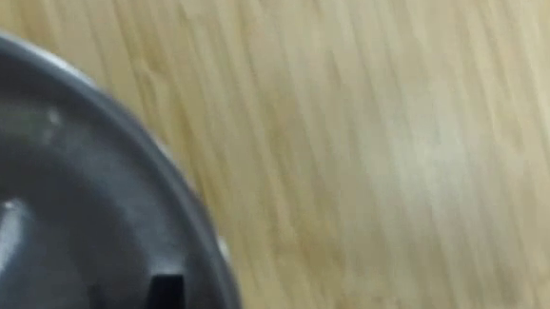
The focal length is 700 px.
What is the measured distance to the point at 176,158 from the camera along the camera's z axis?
0.17 metres

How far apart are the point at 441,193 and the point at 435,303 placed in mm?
27

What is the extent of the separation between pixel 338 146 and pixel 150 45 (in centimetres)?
5.0

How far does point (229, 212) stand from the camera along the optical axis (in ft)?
0.55

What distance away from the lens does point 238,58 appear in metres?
0.17

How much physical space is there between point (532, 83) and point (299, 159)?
0.06m

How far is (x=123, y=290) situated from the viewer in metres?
0.17

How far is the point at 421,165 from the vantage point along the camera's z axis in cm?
17.3

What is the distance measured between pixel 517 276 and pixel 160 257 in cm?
8.9

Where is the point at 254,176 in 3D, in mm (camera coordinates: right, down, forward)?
(-5, 5, 167)

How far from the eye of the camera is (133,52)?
0.539 ft

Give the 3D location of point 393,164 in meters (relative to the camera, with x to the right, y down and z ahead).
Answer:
(0.029, 0.002, 0.172)

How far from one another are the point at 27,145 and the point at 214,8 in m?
0.05

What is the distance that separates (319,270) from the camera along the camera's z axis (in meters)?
0.17

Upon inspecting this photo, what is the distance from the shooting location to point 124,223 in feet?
0.53

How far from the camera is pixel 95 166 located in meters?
0.16

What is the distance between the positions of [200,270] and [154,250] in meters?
0.01

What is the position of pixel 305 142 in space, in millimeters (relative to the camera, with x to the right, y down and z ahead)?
(7, -3, 169)
